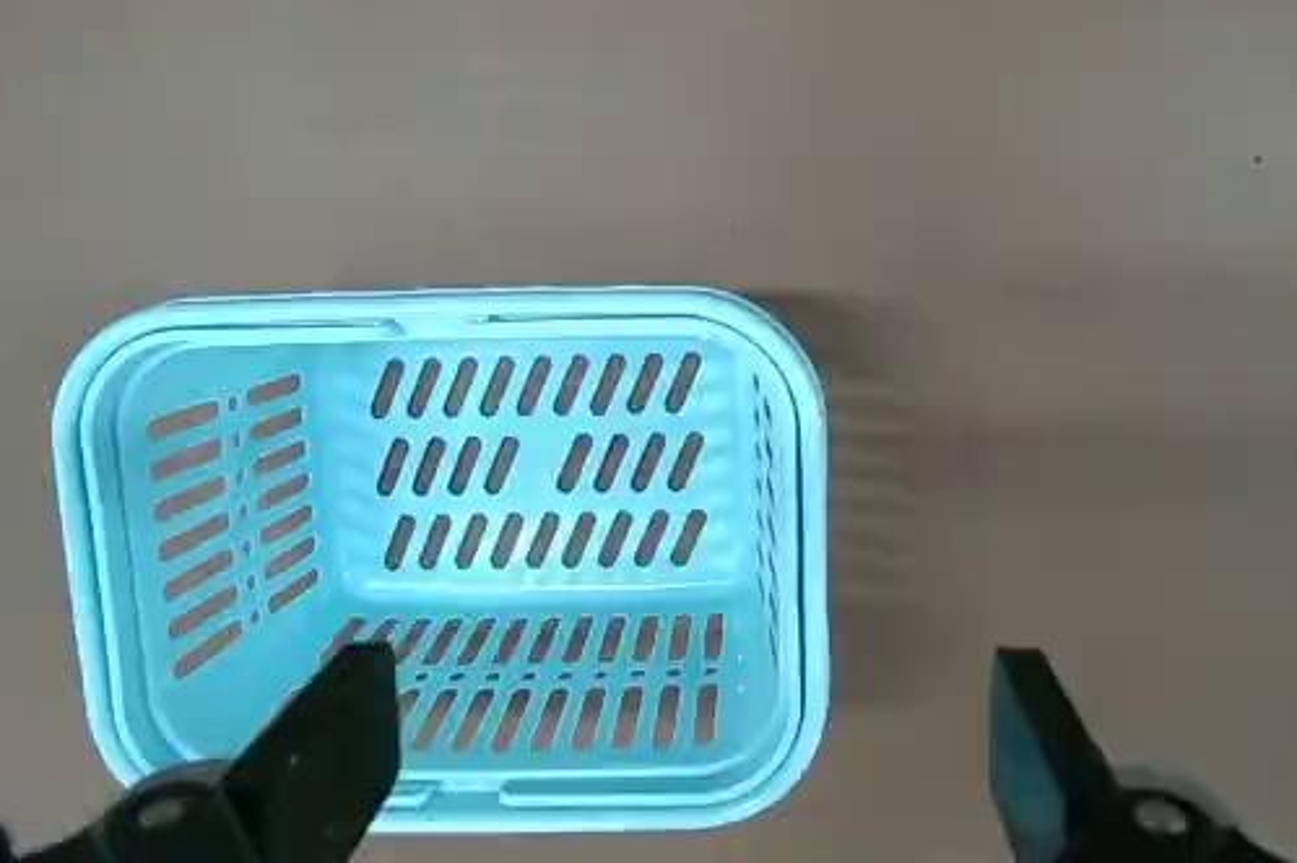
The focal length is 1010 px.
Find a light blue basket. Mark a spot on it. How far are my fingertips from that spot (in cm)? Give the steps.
Where the fingertips would meet: at (699, 664), depth ~ 15.6 cm
Light blue basket: at (554, 492), depth ~ 60.3 cm
Ahead = object depth - fingertip depth = 60.3 - 15.6 = 44.7 cm
Right of the fingertips ~ -11.0 cm
Down from the fingertips ~ 4.2 cm
Straight-line distance = sqrt(ahead**2 + right**2 + down**2) = sqrt(44.7**2 + (-11.0)**2 + 4.2**2) = 46.2 cm
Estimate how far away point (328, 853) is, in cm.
11.9
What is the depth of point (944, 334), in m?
0.58
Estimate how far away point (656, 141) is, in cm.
57.4
